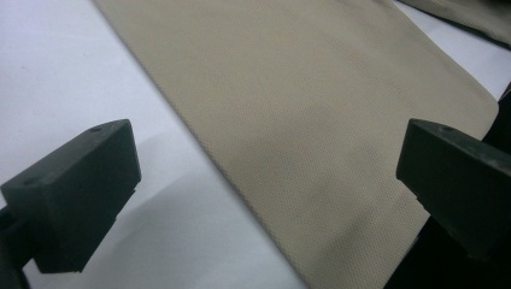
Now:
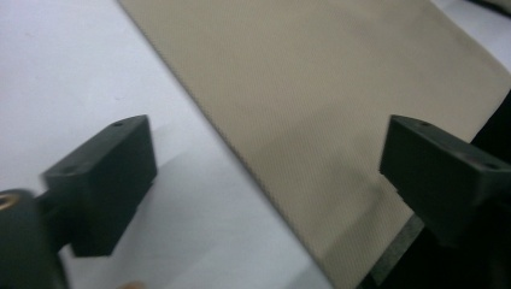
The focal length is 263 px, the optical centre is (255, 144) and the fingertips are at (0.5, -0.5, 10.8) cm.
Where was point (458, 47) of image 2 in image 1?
[443, 70]
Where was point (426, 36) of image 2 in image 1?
[411, 59]
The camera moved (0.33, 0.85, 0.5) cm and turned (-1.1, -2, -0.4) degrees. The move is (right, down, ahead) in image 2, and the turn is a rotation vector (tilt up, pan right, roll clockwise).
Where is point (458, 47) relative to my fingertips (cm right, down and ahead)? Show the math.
Match in image 1: (443, 70)
Lens distortion: small
Without the rotation = (443, 70) rotated by (1.1, 2, 0.4) degrees = (459, 64)
Parallax in y = 64 − 47 = 17 px
Pixels from centre = 64 − 144 = -80 px
Depth = (focal length × move down − pixels from centre × move ahead) ÷ parallax = (263 × 0.85 − (-80) × 0.5) ÷ 17 = (223.55 − (-40)) ÷ 17 = 263.55 ÷ 17 = 15.5 cm
Right of the camera ≈ 12.1 cm
Down from the camera ≈ -5.8 cm
Offset = (right, down, depth) − fingertips = (12.1, -5.8, 15.5) − (0.5, -0.5, 10.8) = (11.6, -5.3, 4.7) cm
Between the fingers? no
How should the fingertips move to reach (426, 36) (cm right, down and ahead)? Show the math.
Match in image 1: (411, 59)
Lens distortion: small
Without the rotation = (411, 59) rotated by (1.1, 2, 0.4) degrees = (425, 53)
Parallax in y = 53 − 36 = 17 px
Pixels from centre = 53 − 144 = -91 px
Depth = (focal length × move down − pixels from centre × move ahead) ÷ parallax = (263 × 0.85 − (-91) × 0.5) ÷ 17 = (223.55 − (-45.5)) ÷ 17 = 269.05 ÷ 17 = 15.8 cm
Right of the camera = (x − centre x) × depth ÷ focal length = (426 − 255) × 15.8 ÷ 263 = 10.3 cm
Down from the camera = (y − centre y) × depth ÷ focal length = (36 − 144) × 15.8 ÷ 263 = -6.5 cm
Offset = (right, down, depth) − fingertips = (10.3, -6.5, 15.8) − (0.5, -0.5, 10.8) = (9.8, -6.0, 5.0) cm
Between the fingers? no
